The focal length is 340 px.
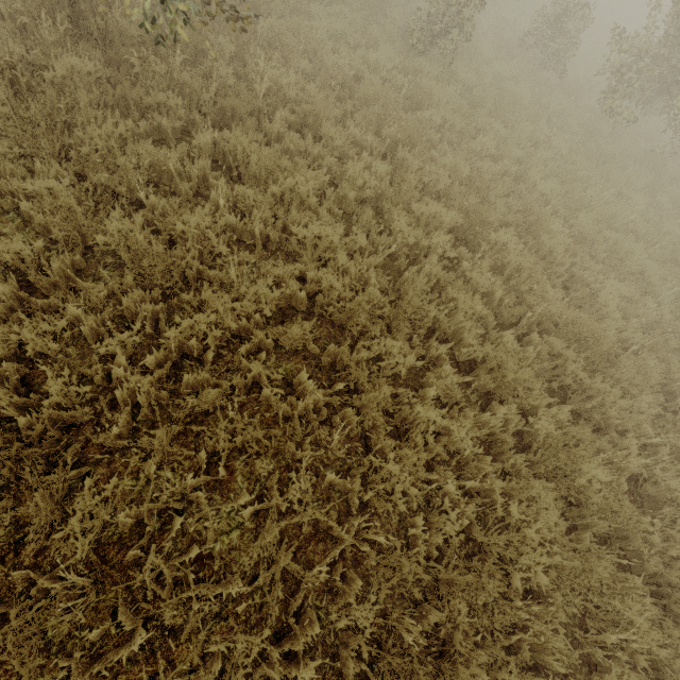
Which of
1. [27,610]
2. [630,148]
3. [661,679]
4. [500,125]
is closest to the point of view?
[27,610]

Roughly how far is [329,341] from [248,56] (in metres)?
5.59

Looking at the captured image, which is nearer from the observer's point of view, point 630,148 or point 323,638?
point 323,638

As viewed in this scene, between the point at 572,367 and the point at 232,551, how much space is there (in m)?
4.42

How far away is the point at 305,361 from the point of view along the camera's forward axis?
3.87m

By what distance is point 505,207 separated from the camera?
20.3 ft

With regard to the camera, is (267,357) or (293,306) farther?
(293,306)

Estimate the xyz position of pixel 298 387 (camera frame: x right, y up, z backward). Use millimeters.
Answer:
(-445, -502, -3607)

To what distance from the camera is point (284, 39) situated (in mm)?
6418

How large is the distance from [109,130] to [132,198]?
72cm

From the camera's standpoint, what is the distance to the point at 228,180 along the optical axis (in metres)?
4.92

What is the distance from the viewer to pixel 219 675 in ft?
7.97

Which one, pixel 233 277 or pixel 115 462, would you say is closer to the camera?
pixel 115 462

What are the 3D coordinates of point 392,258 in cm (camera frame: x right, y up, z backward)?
(80, 124, -519)

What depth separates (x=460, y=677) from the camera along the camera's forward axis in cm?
241

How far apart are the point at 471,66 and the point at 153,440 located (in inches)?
460

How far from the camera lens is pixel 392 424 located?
12.5 ft

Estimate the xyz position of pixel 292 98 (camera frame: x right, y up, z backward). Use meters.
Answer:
(-0.80, 4.08, -5.74)

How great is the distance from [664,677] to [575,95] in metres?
15.4

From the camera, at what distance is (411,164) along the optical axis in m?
5.94

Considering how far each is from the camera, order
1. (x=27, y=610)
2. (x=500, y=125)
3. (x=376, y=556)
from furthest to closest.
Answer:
1. (x=500, y=125)
2. (x=376, y=556)
3. (x=27, y=610)

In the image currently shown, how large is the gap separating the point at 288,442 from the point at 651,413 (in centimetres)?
554

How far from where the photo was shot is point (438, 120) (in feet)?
22.9
